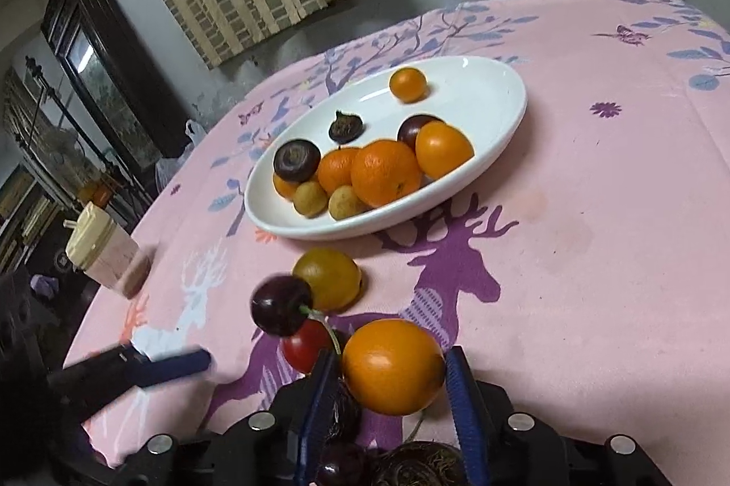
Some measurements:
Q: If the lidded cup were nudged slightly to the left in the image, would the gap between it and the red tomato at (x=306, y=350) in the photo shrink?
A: no
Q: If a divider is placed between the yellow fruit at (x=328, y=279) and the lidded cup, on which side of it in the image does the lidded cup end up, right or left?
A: left
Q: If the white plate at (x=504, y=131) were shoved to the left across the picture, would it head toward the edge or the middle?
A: the middle
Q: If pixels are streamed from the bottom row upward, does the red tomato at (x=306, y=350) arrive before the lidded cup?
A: yes
